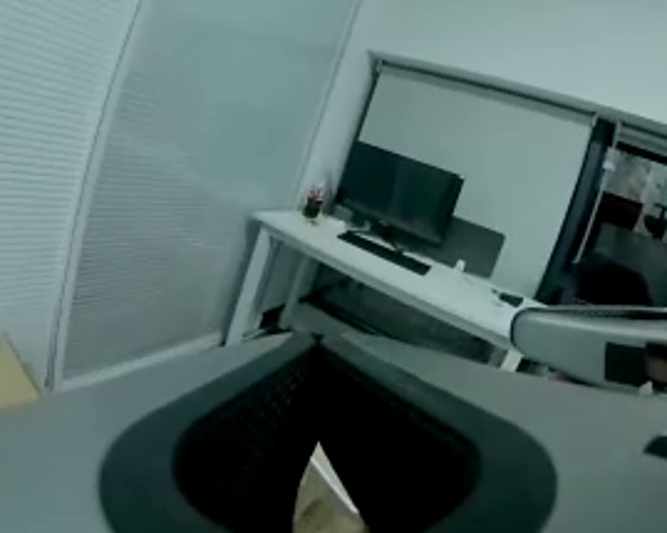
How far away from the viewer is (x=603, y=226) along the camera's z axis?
143.6cm

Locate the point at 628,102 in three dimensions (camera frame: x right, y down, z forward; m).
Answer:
(1.471, -0.699, 1.441)

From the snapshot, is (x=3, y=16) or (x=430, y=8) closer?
(x=3, y=16)

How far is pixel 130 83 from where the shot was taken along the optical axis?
0.882m

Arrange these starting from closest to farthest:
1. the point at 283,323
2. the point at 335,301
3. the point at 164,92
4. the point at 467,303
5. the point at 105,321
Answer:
the point at 164,92 < the point at 105,321 < the point at 467,303 < the point at 283,323 < the point at 335,301

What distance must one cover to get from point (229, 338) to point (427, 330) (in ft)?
5.115

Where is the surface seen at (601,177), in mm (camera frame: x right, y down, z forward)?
(1452, -397, 1748)

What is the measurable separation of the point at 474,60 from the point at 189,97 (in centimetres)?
148.6

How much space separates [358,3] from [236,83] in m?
0.948

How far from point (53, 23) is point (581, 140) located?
7.420ft

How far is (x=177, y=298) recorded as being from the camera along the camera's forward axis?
1.528m

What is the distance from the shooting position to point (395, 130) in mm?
2099

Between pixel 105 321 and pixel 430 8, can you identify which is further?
pixel 430 8

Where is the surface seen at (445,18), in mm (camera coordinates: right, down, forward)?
(644, -1332, 1706)

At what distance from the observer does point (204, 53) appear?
104.3 cm

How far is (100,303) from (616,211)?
7.931 feet

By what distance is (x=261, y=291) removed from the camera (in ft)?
6.937

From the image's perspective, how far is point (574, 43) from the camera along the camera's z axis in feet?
4.854

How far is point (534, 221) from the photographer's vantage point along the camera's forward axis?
187.1cm

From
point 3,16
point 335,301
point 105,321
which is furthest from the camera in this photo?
point 335,301

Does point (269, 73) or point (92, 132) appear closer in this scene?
point (92, 132)

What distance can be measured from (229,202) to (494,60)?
1.522m

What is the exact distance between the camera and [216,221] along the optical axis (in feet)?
5.011
